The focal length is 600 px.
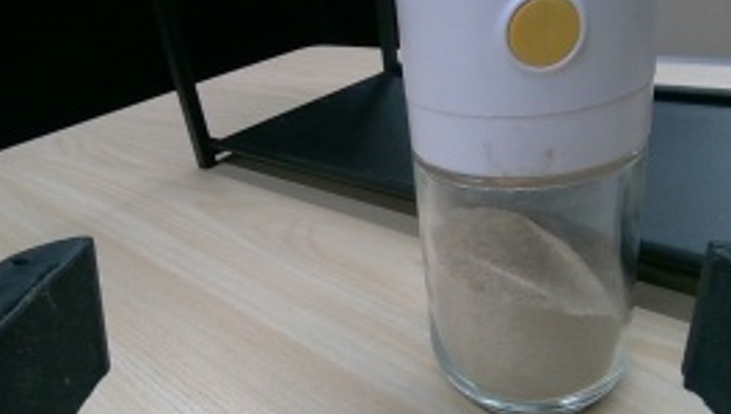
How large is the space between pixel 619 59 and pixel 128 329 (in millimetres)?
198

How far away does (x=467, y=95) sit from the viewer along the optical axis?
0.13m

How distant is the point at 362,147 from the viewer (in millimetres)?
337

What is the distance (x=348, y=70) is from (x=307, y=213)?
0.29 m

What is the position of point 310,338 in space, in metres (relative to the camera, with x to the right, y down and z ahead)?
(-0.020, 0.047, 0.214)

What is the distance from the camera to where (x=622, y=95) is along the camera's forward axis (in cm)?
13.0

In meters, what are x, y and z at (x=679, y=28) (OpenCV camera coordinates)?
(0.762, -0.433, 1.497)

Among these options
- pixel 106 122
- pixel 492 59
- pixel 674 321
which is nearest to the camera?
pixel 492 59

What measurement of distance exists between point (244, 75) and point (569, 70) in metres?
0.52

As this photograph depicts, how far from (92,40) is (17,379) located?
2.287 feet

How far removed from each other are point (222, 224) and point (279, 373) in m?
0.12

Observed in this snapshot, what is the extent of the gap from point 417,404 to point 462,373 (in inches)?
0.72

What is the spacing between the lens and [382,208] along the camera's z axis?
0.30 meters

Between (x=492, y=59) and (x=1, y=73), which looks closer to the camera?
(x=492, y=59)

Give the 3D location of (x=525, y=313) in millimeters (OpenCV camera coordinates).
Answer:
(39, 26, 150)

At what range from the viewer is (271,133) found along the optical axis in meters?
0.38

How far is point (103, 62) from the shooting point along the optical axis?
2.251 feet

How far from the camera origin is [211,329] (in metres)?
0.23

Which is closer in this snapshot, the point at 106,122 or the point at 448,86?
the point at 448,86

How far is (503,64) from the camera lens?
124 mm

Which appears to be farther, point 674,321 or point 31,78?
point 31,78

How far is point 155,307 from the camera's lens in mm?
243

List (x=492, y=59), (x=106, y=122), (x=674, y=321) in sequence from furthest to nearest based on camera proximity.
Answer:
(x=106, y=122)
(x=674, y=321)
(x=492, y=59)
